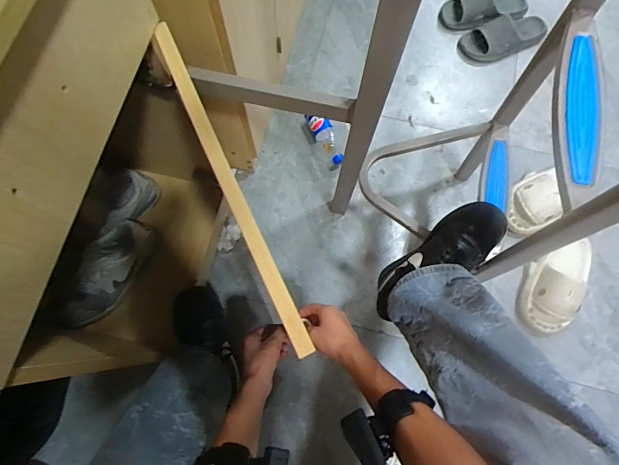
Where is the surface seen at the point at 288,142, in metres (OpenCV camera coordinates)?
(-0.057, -0.247, 1.013)

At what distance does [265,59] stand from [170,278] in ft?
1.687

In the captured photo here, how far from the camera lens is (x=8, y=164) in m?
0.261

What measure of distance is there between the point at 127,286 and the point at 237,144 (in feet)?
1.331

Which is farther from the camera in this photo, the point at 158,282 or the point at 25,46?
the point at 158,282

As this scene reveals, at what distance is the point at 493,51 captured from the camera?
42.11 inches

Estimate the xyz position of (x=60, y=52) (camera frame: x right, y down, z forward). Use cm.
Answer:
(-19.7, -14.2, 29.1)

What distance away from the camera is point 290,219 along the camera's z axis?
3.163ft

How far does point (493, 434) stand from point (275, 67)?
82.8cm

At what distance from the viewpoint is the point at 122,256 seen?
75.7 cm

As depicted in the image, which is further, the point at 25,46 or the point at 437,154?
the point at 437,154

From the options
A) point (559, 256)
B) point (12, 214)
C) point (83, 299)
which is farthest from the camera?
point (559, 256)

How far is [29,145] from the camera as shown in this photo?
0.891ft

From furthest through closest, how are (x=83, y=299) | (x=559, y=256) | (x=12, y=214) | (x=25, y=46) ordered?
(x=559, y=256)
(x=83, y=299)
(x=12, y=214)
(x=25, y=46)

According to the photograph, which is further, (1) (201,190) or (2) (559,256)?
(2) (559,256)

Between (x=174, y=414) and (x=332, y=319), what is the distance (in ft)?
0.895

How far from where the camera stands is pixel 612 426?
0.833 meters

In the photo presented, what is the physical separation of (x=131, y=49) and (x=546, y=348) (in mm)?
1001

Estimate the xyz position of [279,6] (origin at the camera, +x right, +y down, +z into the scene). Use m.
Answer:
(-0.064, -0.477, 0.778)

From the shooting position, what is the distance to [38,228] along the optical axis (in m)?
0.309

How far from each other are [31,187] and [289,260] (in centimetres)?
66.3

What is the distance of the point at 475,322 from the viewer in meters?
0.484

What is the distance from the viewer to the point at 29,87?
26.2 centimetres
